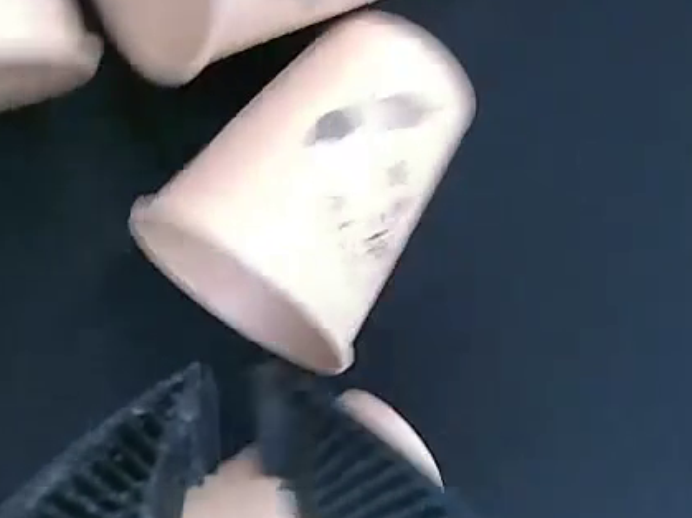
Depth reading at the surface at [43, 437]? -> ~22 cm.
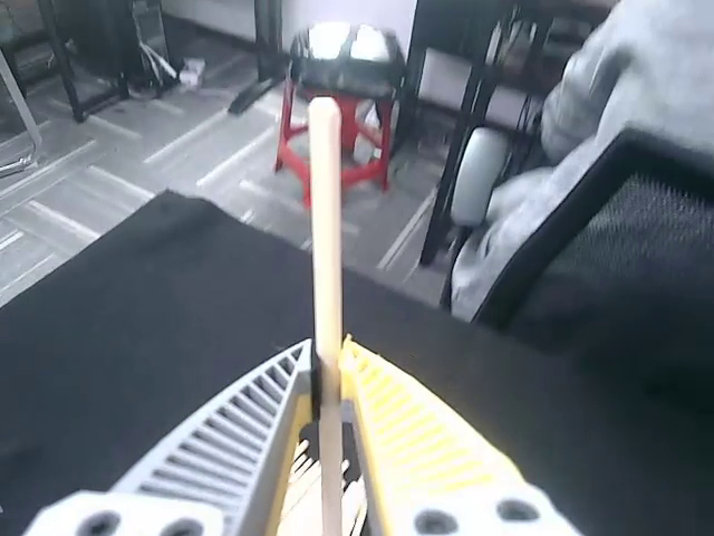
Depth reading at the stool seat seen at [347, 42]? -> ~142 cm.
